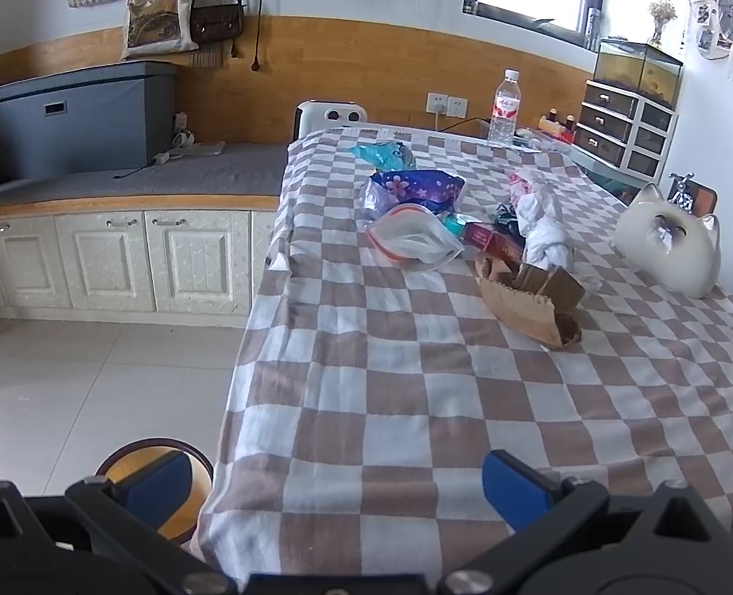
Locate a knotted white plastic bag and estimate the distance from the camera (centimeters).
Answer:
[542, 225], 39.8 centimeters

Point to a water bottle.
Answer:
(506, 107)

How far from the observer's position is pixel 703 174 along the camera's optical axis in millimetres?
1130

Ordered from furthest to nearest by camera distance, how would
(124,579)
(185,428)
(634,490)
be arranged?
(185,428) → (634,490) → (124,579)

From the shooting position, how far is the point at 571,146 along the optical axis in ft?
5.111

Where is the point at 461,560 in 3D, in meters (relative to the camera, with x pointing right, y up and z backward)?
(0.046, -0.122, -0.182)

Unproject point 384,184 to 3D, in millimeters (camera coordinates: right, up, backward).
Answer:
(22, 132, -513)

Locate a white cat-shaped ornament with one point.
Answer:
(669, 250)

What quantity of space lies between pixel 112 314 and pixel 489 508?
1.573 meters

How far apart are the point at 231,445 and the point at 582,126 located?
1710 millimetres

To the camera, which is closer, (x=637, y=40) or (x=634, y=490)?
(x=634, y=490)

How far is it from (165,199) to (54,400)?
709 millimetres

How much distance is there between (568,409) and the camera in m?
0.285

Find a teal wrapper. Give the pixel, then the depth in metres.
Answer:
[383,153], 0.621 metres

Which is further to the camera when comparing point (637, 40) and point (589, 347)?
point (637, 40)

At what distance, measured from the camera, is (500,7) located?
1567 mm

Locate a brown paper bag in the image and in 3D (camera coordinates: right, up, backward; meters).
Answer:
(530,301), at (0.118, -0.001, -0.310)

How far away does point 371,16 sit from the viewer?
1.510 metres

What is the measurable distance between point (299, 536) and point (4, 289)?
69.87 inches

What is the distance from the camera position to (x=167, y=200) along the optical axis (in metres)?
1.222

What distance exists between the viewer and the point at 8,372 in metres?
1.163

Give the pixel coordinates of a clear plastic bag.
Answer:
[416, 238]

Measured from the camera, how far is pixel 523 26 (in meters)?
1.580
